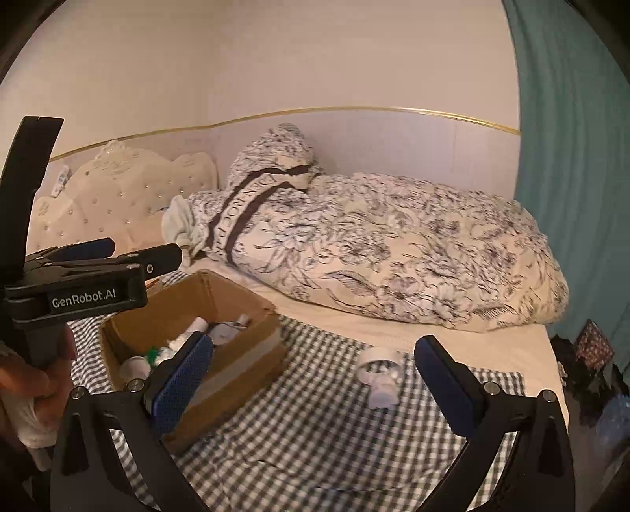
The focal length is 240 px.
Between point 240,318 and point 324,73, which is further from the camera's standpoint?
point 324,73

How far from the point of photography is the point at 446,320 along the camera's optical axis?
0.486 metres

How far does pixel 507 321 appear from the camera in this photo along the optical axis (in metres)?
0.431

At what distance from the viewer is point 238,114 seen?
141.3cm

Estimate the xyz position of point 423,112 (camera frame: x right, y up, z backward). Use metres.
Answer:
(0.510, 0.710, -0.893)

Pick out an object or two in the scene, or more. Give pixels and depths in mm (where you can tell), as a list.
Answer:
- box [244, 355]: 318 mm
- white roll [379, 361]

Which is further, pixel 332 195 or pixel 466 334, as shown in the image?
pixel 332 195

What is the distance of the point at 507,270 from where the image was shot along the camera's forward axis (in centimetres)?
46.7

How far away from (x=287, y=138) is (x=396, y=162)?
53.4 cm

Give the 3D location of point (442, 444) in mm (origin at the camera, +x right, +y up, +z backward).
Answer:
(197, -277, -260)

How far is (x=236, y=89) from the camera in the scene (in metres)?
1.327

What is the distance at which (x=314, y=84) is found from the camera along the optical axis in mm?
1082

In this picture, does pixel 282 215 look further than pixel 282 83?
No

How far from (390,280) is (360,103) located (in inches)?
38.84

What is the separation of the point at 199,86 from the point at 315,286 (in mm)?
1898

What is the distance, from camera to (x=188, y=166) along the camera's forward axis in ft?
4.877

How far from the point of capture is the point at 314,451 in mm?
282

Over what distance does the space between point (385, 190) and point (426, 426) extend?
25.46 inches
